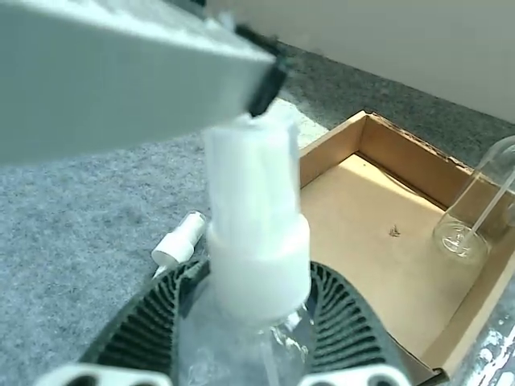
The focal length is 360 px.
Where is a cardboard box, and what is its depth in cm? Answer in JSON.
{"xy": [380, 186], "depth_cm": 30.8}
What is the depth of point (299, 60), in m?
0.442
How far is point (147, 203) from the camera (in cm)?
27.7
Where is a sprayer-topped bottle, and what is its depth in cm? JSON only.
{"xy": [245, 326], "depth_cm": 10.2}
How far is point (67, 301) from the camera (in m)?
0.222
